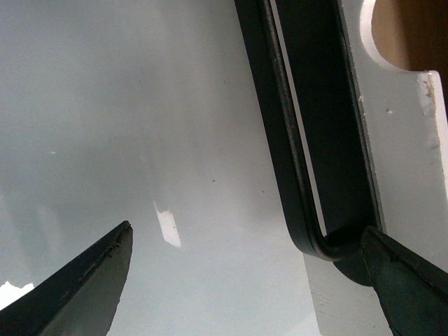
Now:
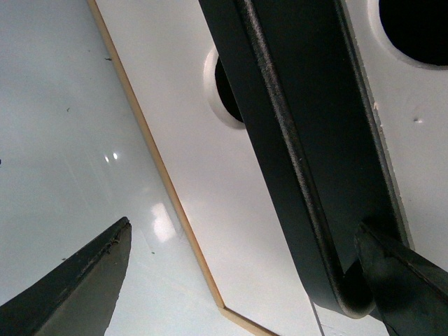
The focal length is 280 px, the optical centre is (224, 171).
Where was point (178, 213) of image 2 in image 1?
hidden
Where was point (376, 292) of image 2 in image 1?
on the gripper
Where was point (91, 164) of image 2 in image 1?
[237, 130]
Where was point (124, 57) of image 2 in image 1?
hidden
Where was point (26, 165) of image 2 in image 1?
[206, 123]
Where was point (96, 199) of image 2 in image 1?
[238, 152]
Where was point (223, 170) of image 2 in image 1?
hidden
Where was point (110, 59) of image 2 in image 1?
hidden
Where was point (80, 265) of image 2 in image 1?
on the gripper
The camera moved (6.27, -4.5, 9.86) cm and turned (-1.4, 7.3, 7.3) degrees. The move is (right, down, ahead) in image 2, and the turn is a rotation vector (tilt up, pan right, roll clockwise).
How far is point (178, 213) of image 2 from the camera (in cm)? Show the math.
Match in image 1: hidden, so can't triangulate
Estimated depth ≈ 22.1 cm
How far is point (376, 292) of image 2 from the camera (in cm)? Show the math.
Match in image 1: it moves with the camera, so can't triangulate
Estimated depth ≈ 9.0 cm
